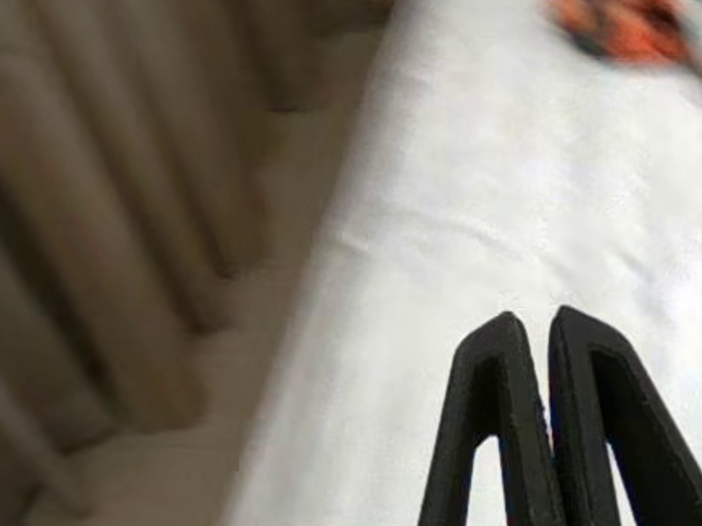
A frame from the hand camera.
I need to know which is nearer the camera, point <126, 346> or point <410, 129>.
point <410, 129>
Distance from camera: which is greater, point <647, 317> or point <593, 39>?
point <593, 39>
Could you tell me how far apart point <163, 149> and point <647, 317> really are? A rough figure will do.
approx. 108 centimetres
